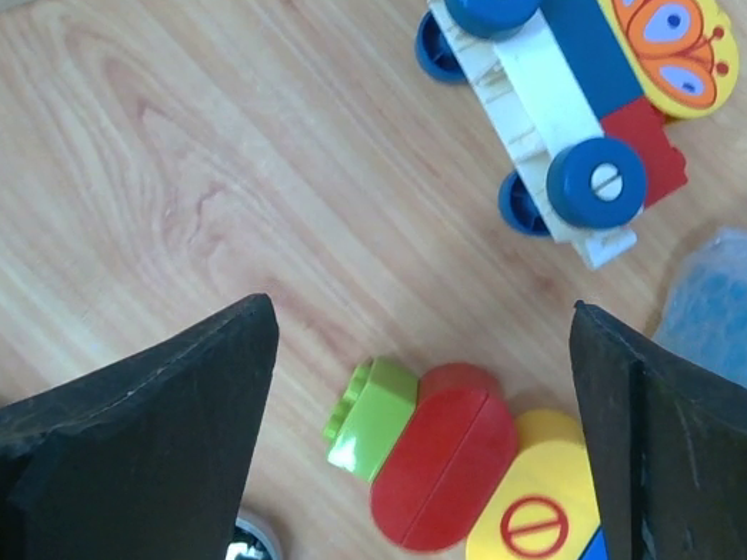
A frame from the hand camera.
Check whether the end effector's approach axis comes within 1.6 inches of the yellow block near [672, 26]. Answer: no
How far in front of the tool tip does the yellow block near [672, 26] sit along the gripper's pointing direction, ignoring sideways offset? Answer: Along the tool axis, the yellow block near [672, 26] sits beyond the tool tip by 97 millimeters.
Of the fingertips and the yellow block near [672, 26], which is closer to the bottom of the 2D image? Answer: The fingertips are closer to the bottom edge than the yellow block near [672, 26].
